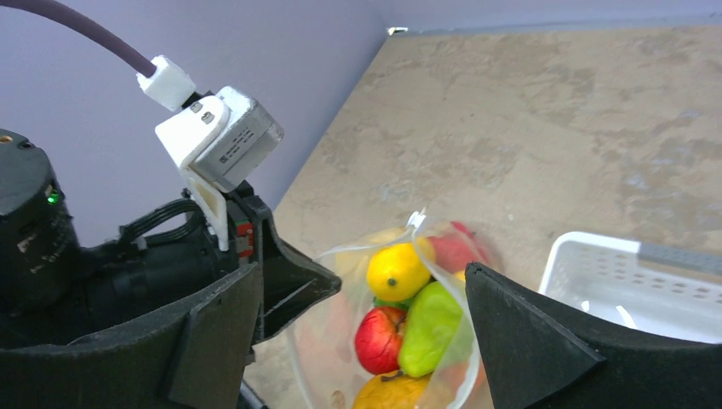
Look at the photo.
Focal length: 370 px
distance camera to the food at (380, 334)	34.3 cm
TCP lateral offset to the food at (380, 334)	right by 1.3 cm
